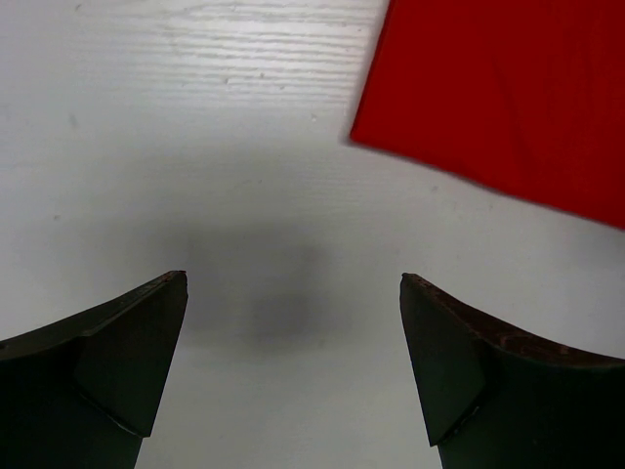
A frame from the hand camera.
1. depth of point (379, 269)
240 millimeters
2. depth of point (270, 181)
213 millimeters
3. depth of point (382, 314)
250 millimeters
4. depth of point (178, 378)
245 millimeters
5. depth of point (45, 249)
209 millimeters
